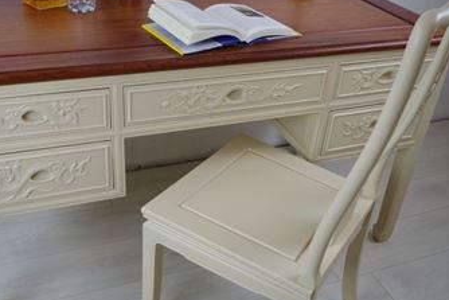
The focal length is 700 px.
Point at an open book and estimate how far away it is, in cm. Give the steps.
Pixel: (210, 26)
Opposite edges: (145, 24), (299, 34)
Size in the image = √((299 − 145)² + (34 − 24)²) = 154 px
Physical size ≈ 35.1 cm
Depth = focal length × physical size / size in the image = 700 × 35.1 / 154 = 159.5 cm
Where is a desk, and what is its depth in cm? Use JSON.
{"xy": [133, 85], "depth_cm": 154.1}
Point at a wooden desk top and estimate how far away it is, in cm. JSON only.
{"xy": [121, 41], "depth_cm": 159.6}
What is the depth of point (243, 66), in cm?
161.6
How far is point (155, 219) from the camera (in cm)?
156.7
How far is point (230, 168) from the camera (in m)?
1.712
